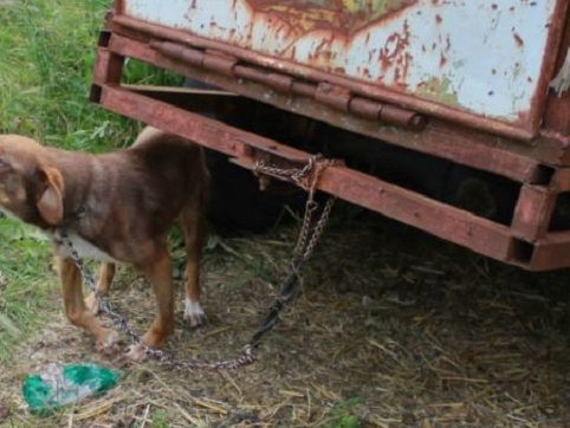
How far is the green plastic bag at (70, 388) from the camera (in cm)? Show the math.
Edge pixels: (24, 401), (116, 371)
Physical size ≈ 39.4 cm
Size in pixels = √((116 - 24)² + (401 - 371)²) = 97 px
Focal length ≈ 1040 px
Distance = focal length · physical size / size in pixels = 1040 · 39.4 / 97 = 422.4 cm
